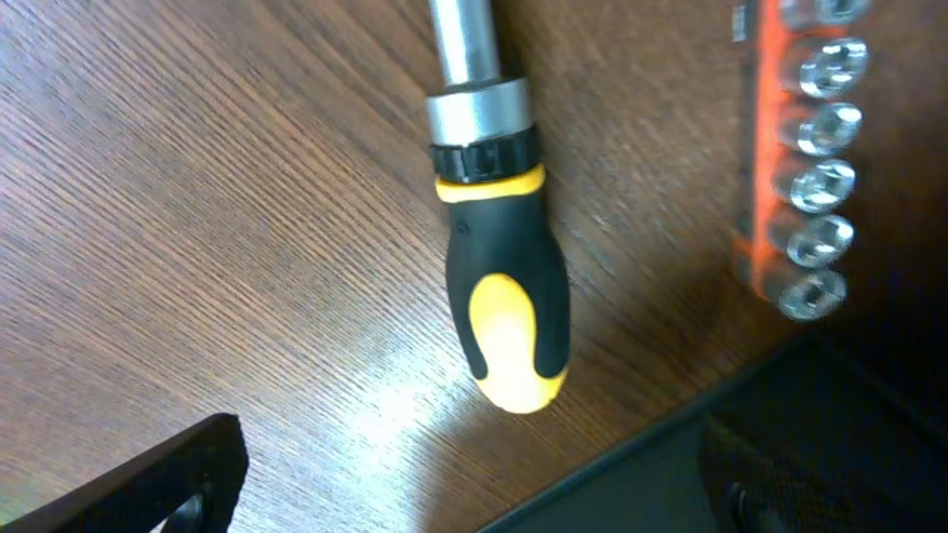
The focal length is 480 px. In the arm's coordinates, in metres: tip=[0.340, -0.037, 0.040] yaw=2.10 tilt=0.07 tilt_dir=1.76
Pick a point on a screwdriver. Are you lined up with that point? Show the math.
Screwdriver: pixel (508, 287)
Where the gripper would land: (464, 354)
Error right in the image ≈ 0.009 m
Error up in the image ≈ 0.020 m
Image right, in the arm's axes = (cos(yaw), sin(yaw)) = (cos(2.10), sin(2.10)) = (-0.505, 0.863)
Image up, in the arm's axes = (-sin(yaw), cos(yaw)) = (-0.863, -0.505)
Move = error right × image right + error up × image up = 0.009 × (-0.505, 0.863) + 0.020 × (-0.863, -0.505) = (-0.022, -0.002) m
Goal = tip + move = (0.340, -0.037) + (-0.022, -0.002) = (0.318, -0.039) m
Length of the move = √((-0.022)² + (-0.002)²) = 0.022 m
Lined up (within 0.02 m)? 0.022 ≥ 0.02, so no
